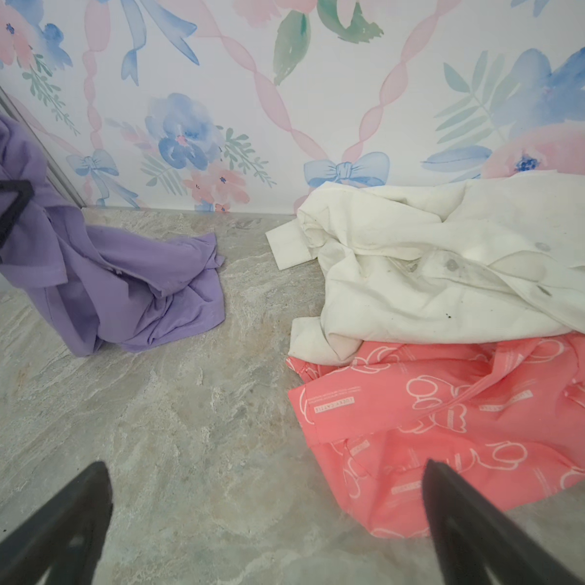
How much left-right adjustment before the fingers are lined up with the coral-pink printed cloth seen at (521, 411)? 20.8 centimetres to the right
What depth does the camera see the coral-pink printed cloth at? 27.0 centimetres
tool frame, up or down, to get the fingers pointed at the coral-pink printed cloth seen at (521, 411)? down
